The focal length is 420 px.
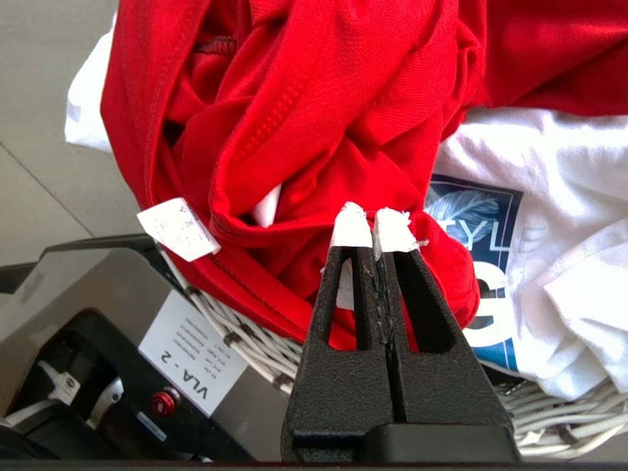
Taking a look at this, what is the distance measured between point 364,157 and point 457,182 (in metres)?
0.07

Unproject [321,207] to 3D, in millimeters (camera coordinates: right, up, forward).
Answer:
(3, 11, 168)

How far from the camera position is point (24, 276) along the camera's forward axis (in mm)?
528

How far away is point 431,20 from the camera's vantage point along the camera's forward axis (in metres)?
0.16

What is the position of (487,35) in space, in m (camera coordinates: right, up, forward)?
(0.078, 0.090, 0.188)

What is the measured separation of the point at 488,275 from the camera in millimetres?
228

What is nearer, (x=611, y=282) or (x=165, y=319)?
(x=611, y=282)

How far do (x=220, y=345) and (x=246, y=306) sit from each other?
0.25m

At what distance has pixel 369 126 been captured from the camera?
163mm

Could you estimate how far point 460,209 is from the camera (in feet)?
0.74

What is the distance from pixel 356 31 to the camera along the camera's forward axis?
14.7 centimetres

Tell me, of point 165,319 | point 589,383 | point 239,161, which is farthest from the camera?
point 165,319

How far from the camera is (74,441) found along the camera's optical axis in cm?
40.1

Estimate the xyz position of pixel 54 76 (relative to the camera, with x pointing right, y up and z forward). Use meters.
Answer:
(-0.457, 0.280, 0.775)

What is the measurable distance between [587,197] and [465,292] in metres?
0.07

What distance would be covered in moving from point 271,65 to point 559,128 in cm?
12.9

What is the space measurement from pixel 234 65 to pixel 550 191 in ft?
0.49

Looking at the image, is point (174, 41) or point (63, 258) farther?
point (63, 258)

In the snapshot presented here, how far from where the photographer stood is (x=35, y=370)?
0.53 metres

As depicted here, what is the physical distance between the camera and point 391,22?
0.496 ft

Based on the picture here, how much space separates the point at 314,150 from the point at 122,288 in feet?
1.18

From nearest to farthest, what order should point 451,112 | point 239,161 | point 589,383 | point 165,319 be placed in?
point 239,161 < point 451,112 < point 589,383 < point 165,319

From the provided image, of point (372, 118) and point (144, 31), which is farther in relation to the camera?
point (144, 31)
